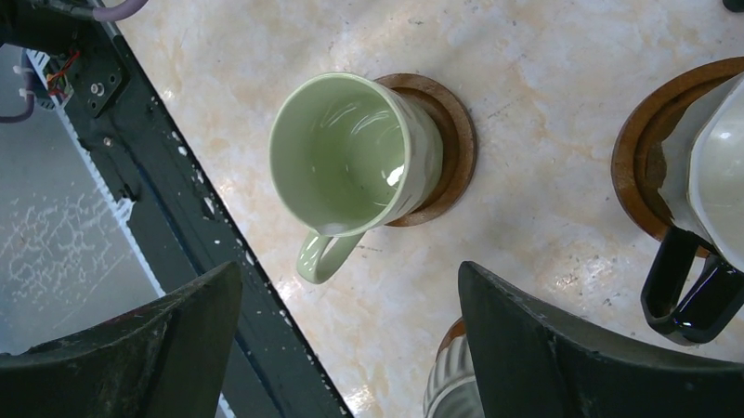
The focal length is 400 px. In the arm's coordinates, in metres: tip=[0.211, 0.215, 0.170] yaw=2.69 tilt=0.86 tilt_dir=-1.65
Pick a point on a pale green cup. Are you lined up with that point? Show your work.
Pale green cup: at (356, 142)
Spot straight below the gripper: (438, 226)
Error right in the image ≈ -0.057 m
Error up in the image ≈ 0.061 m
Image right, in the arm's axes = (cos(yaw), sin(yaw)) = (cos(2.69), sin(2.69)) = (-0.900, 0.436)
Image up, in the arm's axes = (-sin(yaw), cos(yaw)) = (-0.436, -0.900)
Move = error right * image right + error up * image up = -0.057 * (-0.900, 0.436) + 0.061 * (-0.436, -0.900) = (0.025, -0.080) m
New position = tip + move = (0.211, 0.215) + (0.025, -0.080) = (0.236, 0.135) m
Distance to move = sqrt(0.025^2 + (-0.080)^2) = 0.084 m
Lined up (within 0.02 m)? 0.084 >= 0.02, so no
